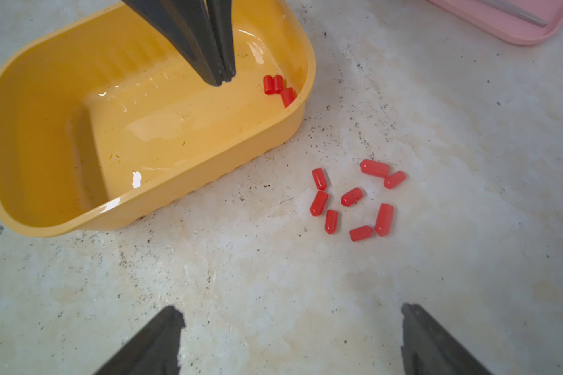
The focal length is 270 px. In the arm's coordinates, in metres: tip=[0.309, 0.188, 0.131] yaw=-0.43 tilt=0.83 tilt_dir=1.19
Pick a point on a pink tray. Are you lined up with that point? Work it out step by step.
Pink tray: pixel (536, 9)
Going straight down, the gripper lands at: (303, 285)
Gap right in the picture ~ 0.237 m
Gap up in the picture ~ 0.244 m
Picture right, in the arm's axes = (cos(yaw), sin(yaw)) = (cos(-0.43), sin(-0.43)) = (0.909, -0.417)
Picture up, in the arm's axes = (-sin(yaw), cos(yaw)) = (0.417, 0.909)
Move = gap right * picture right + gap up * picture up = 0.237 * (0.909, -0.417) + 0.244 * (0.417, 0.909) = (0.317, 0.123) m
Goal = tip + move = (0.309, 0.188) + (0.317, 0.123) = (0.626, 0.311) m
Length of the move = sqrt(0.317**2 + 0.123**2) = 0.340 m
Lined up (within 0.02 m)? 0.340 >= 0.02, so no
